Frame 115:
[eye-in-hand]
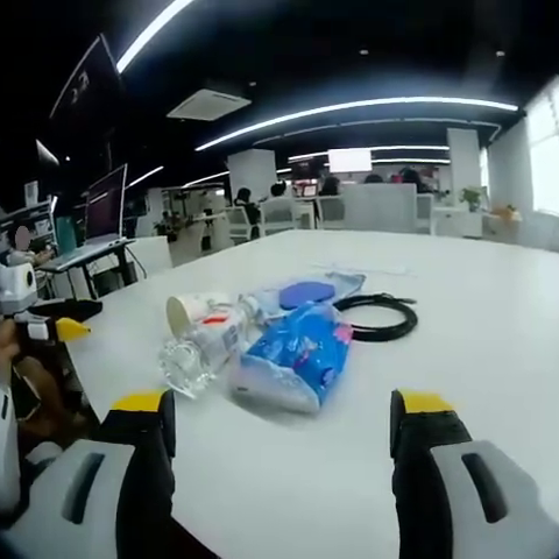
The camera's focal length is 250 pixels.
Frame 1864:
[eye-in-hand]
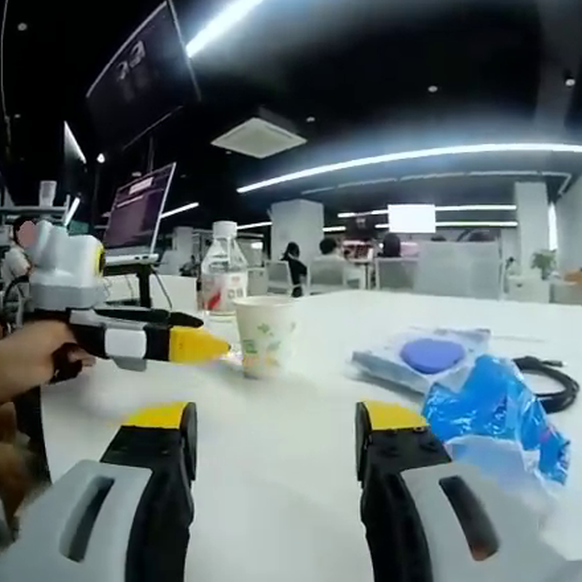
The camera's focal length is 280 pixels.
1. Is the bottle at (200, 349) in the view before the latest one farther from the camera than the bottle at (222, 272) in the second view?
no
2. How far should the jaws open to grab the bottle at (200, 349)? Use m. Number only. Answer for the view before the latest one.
0.055
